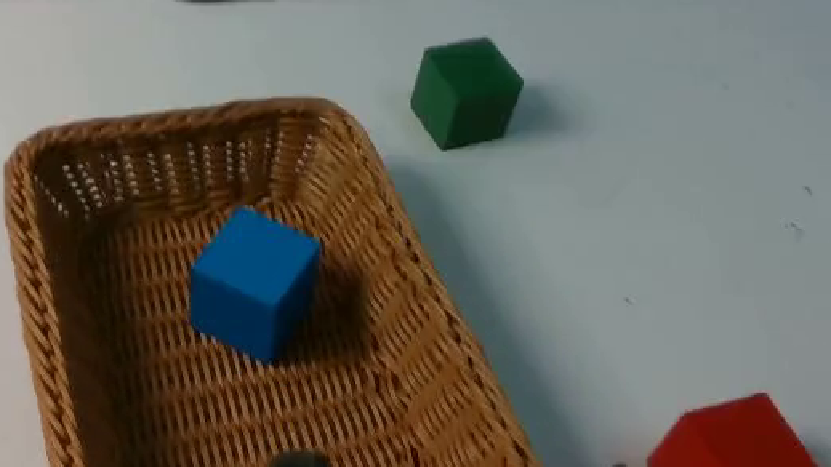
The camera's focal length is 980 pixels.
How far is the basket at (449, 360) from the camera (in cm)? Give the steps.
Actual span ≈ 20.0 cm
Edges: (37, 398), (463, 323)
Span in the image = √((463 - 37)² + (398 - 323)²) = 433 px
Depth = focal length · actual span / span in the image = 980 · 20.0 / 433 = 45.3 cm
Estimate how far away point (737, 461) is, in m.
0.462
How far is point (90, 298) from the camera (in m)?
0.530
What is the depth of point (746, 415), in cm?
48.0
